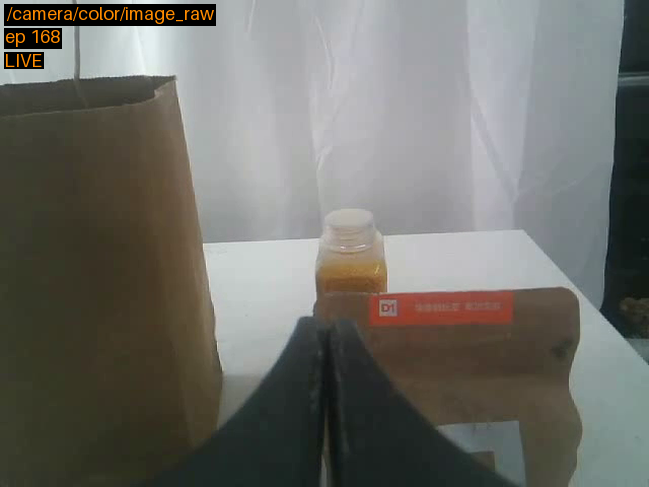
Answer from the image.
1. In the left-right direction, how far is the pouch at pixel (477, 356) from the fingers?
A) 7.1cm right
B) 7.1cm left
A
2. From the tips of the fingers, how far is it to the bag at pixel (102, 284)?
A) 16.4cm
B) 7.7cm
A
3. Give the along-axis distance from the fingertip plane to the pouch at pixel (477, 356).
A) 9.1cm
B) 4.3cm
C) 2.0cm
A
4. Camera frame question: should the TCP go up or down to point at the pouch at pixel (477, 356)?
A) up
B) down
B
